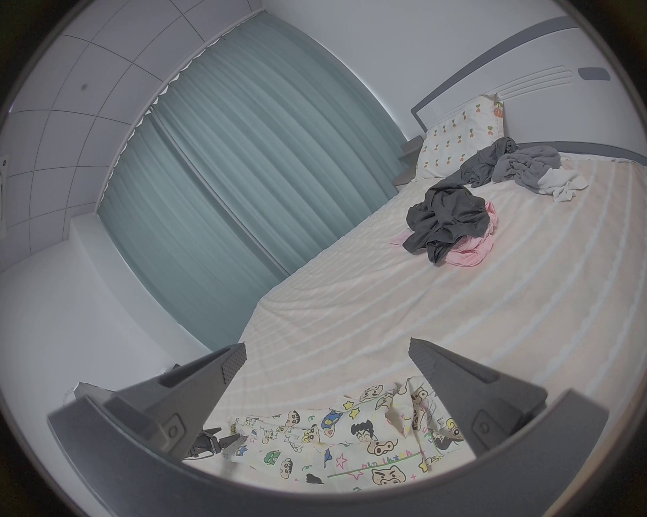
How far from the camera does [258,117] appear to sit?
3.947ft

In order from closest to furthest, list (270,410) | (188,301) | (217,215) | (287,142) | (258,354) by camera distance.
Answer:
(270,410)
(258,354)
(287,142)
(217,215)
(188,301)

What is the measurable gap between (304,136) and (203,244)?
4.601 feet

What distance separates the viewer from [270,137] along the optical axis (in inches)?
50.06

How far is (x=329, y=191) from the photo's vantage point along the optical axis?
1460 mm

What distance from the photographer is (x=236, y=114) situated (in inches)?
46.04

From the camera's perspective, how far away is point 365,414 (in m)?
0.219

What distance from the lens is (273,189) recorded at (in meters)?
1.422

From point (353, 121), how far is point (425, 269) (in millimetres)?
1499

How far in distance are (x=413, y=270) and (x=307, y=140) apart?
1383 mm

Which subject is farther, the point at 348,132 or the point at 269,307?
the point at 348,132

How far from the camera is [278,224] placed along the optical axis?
5.007 ft

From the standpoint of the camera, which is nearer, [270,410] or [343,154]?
[270,410]

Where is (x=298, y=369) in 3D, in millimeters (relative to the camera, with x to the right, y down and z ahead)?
(-78, 345, 489)

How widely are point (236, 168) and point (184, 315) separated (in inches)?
73.56

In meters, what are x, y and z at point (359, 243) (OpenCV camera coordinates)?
(0.206, -0.090, 0.964)

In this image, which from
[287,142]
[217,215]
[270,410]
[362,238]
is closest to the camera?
[270,410]

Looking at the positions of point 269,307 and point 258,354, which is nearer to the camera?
point 258,354

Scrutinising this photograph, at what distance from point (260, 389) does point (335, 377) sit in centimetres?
33.4

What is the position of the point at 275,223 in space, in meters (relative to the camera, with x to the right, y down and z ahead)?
(-0.425, -0.320, 1.520)

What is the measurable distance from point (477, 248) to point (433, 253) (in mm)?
115

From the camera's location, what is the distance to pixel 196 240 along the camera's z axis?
59.85 inches

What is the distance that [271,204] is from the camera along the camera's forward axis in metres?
1.464
